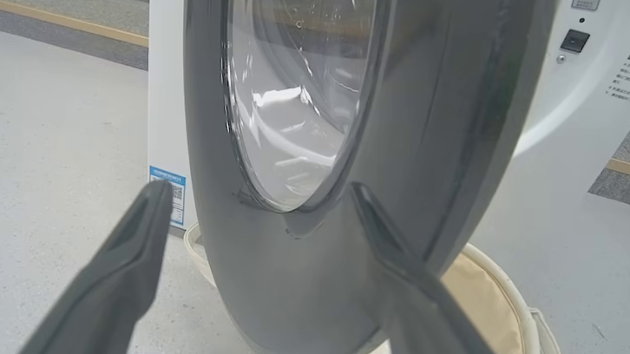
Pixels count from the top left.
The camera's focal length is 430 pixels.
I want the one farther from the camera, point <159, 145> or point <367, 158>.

Point <159, 145>.

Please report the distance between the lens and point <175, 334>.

0.635 m.

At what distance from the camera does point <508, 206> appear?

0.592 m.

